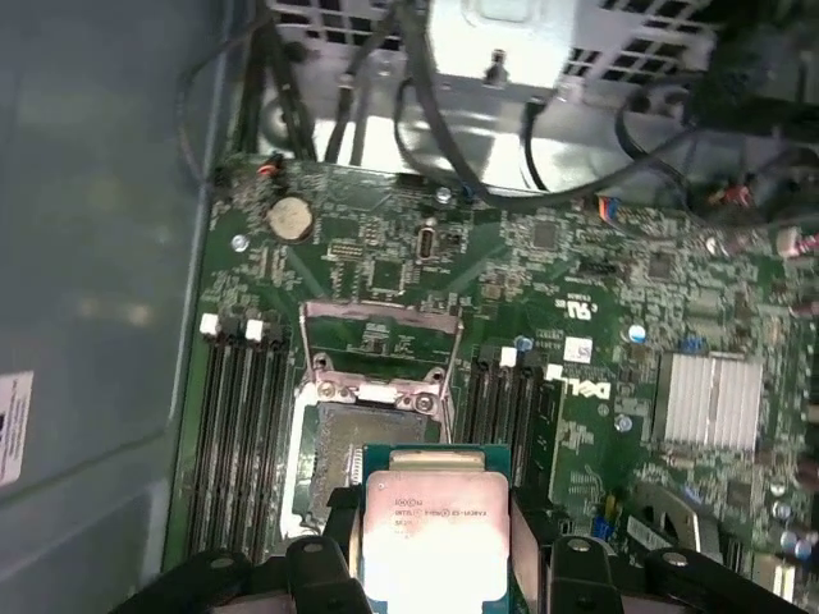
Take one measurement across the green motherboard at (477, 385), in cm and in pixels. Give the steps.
Actual span ≈ 30.1 cm
Edges: (191, 361), (803, 413)
Apparent span = √((803 - 191)² + (413 - 361)²) = 614 px
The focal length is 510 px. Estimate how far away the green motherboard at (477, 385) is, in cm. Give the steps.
Depth = focal length × actual span / apparent span = 510 × 30.1 / 614 = 25.0 cm
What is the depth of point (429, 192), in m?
0.248
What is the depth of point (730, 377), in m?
0.238
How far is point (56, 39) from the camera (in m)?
0.128
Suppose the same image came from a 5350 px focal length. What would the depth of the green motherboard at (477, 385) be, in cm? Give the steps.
Depth = focal length × actual span / apparent span = 5350 × 30.1 / 614 = 262.3 cm
